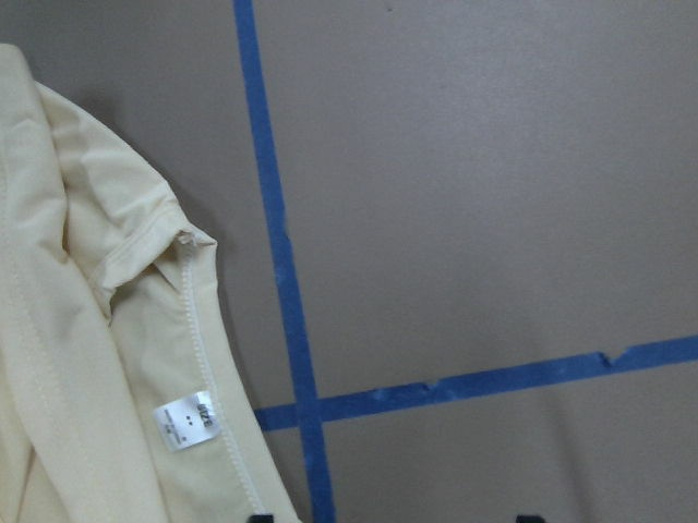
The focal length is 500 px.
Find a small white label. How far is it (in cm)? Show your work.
Location: (189, 420)
Endpoints: (160, 430), (214, 412)
Span in pixels = sqrt((214 - 160)**2 + (430 - 412)**2) = 57 px
Actual span ~ 2.6 cm
Depth = focal length * actual span / span in pixels = 500 * 2.6 / 57 = 22.8 cm
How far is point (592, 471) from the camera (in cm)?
20.1
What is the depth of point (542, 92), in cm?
23.6
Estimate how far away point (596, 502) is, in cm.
19.9
